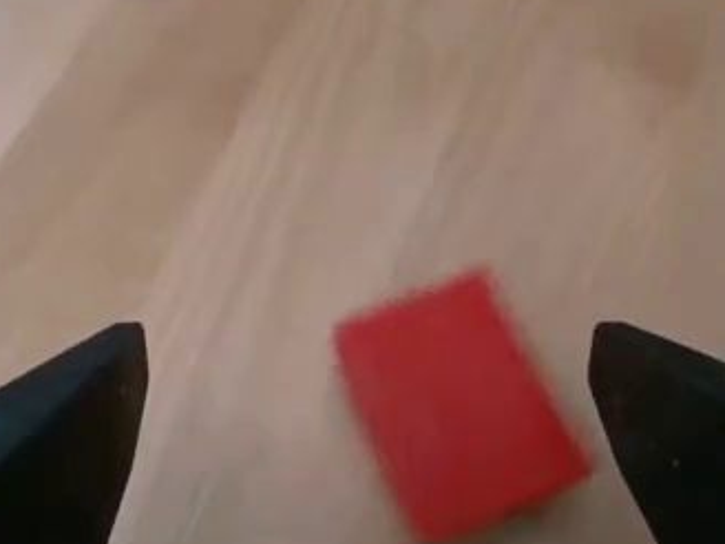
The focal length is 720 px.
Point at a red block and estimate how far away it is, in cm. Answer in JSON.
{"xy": [480, 456], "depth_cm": 11.2}
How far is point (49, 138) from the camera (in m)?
0.169
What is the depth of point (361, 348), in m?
0.122
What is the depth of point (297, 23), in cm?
18.0
